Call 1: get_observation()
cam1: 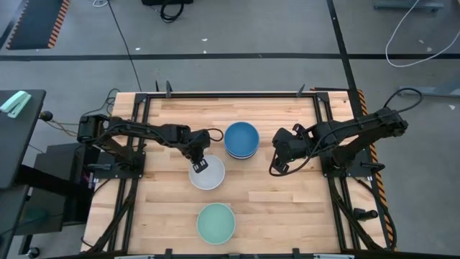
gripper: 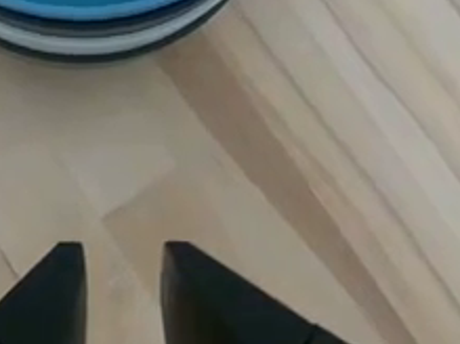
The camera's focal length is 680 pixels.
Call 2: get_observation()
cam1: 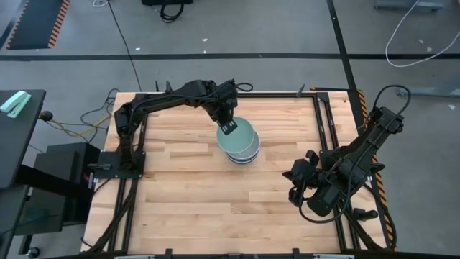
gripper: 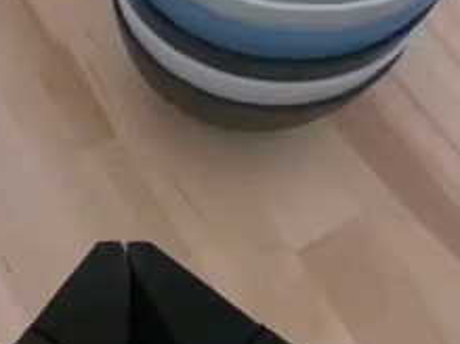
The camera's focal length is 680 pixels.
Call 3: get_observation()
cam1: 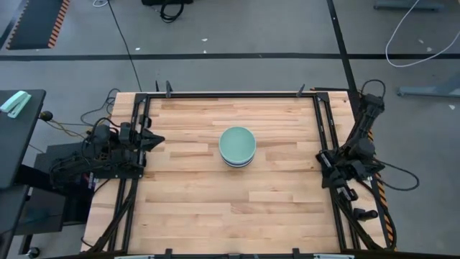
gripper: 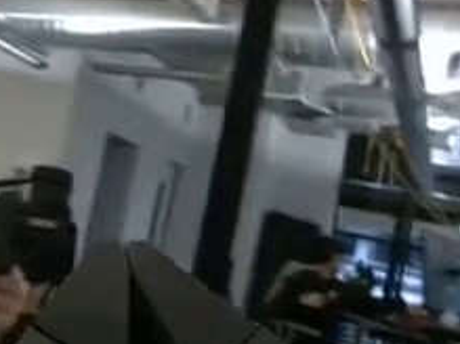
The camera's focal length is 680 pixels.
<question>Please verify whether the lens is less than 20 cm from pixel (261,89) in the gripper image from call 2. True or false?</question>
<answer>false</answer>
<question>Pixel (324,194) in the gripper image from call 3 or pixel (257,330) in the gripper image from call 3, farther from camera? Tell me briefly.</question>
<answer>Pixel (324,194) in the gripper image from call 3, I'd say.</answer>
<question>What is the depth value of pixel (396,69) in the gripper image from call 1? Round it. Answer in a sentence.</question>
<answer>It's 36 cm away.</answer>
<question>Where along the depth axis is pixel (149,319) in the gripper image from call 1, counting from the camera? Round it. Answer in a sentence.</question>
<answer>I'd say 31 cm.</answer>
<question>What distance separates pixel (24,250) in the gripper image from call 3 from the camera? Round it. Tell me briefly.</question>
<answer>Looks like 75 cm.</answer>
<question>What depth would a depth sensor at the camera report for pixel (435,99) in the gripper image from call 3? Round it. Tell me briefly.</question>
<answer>Approximately 557 cm.</answer>
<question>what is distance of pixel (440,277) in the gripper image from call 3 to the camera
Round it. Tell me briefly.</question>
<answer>Looks like 483 cm.</answer>
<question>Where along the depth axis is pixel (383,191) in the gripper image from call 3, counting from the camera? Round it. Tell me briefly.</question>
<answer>Looks like 582 cm.</answer>
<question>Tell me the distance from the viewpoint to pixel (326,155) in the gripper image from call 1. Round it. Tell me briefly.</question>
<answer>35 cm.</answer>
